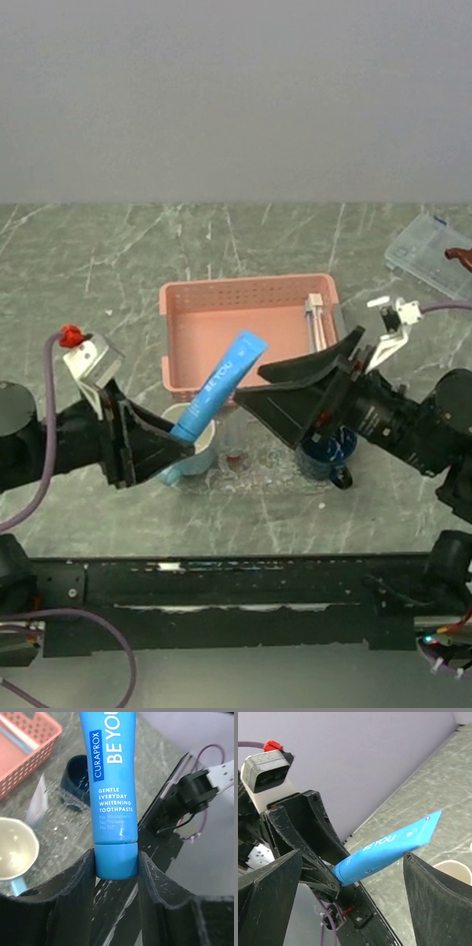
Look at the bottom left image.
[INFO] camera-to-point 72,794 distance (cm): 37.7
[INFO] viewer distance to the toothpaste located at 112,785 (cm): 12.5
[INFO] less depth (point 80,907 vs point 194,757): point 80,907
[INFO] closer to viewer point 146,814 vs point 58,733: point 58,733
